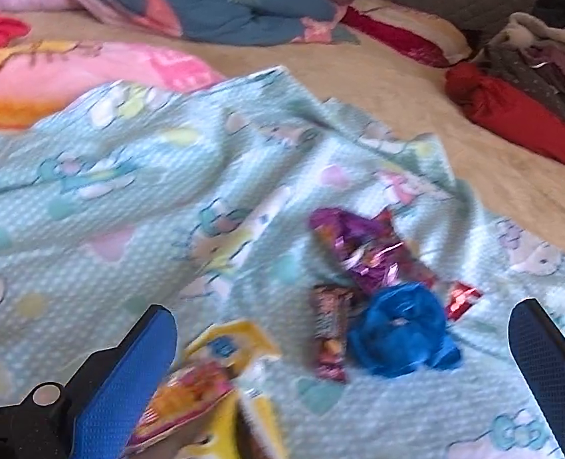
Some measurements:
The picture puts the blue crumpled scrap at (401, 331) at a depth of 23.1 centimetres.
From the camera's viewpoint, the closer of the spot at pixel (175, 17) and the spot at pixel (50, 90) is the spot at pixel (50, 90).
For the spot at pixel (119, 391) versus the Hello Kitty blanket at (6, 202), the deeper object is the Hello Kitty blanket at (6, 202).
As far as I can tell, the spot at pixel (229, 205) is 30.8 centimetres from the camera.
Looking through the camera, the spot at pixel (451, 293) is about 28.5 centimetres away.
